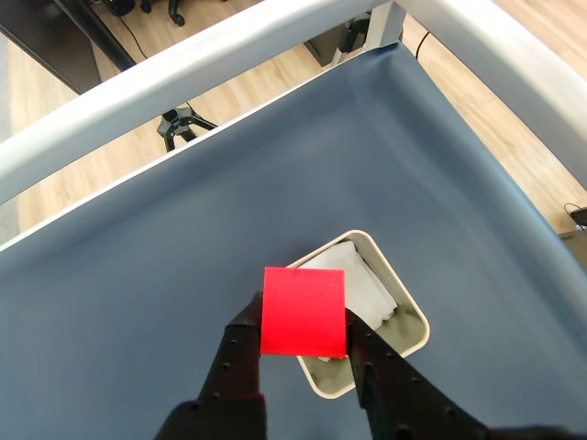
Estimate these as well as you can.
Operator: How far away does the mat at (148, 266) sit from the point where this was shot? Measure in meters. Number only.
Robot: 0.210
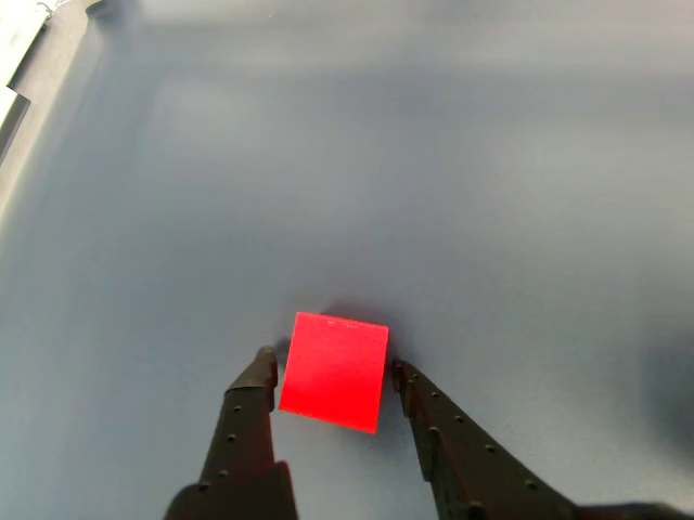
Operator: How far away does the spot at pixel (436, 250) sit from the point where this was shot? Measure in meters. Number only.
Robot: 0.135
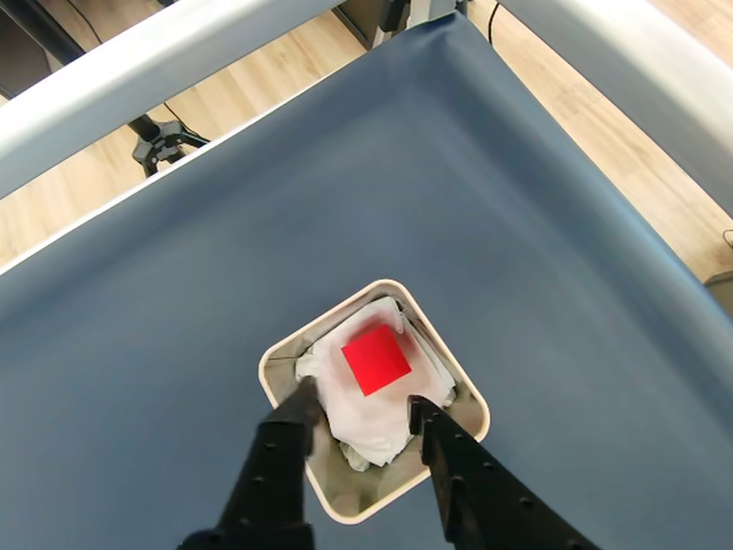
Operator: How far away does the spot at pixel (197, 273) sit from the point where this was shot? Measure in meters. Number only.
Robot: 0.204
